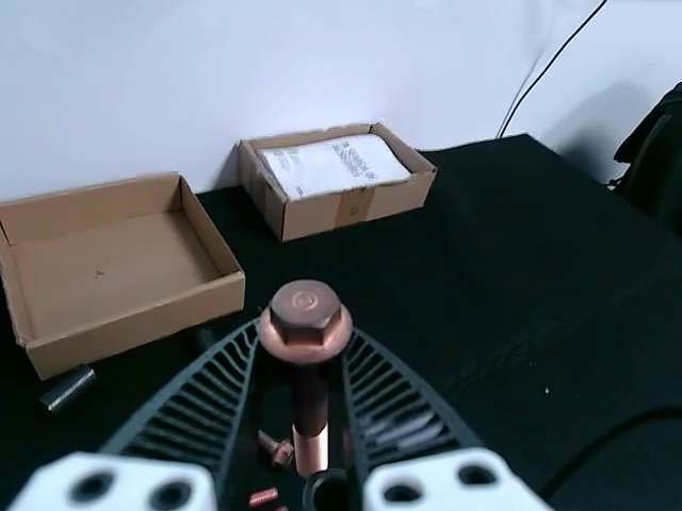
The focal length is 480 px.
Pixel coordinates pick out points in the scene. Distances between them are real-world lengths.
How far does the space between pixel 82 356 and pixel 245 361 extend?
28.1 cm

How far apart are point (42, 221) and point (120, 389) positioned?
173 mm

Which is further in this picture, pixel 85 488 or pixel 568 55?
pixel 568 55

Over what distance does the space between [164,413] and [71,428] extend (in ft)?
0.892

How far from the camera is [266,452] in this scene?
309 millimetres

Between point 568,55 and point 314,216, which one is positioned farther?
point 568,55

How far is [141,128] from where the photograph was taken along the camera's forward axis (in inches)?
18.16

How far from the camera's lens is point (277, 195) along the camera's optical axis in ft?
1.499

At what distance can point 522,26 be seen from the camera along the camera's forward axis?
1.988ft

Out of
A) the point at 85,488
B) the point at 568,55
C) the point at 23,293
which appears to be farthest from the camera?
the point at 568,55

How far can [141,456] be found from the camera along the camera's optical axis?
0.080 m

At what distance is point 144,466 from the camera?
0.242 ft

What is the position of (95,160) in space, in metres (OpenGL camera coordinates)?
(-0.223, 0.084, -0.458)

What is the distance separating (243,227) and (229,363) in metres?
0.381

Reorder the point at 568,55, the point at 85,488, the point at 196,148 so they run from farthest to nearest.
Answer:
the point at 568,55, the point at 196,148, the point at 85,488

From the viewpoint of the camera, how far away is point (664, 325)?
1.603 feet

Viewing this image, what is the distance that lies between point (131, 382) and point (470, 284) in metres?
0.314

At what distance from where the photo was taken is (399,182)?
1.666 ft

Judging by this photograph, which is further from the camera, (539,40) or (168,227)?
(539,40)

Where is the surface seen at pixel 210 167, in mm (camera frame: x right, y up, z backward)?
(-131, 88, -524)

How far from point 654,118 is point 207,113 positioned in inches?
29.16

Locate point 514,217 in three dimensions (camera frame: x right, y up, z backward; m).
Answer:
(0.216, 0.037, -0.575)

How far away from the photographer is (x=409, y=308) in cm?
43.8
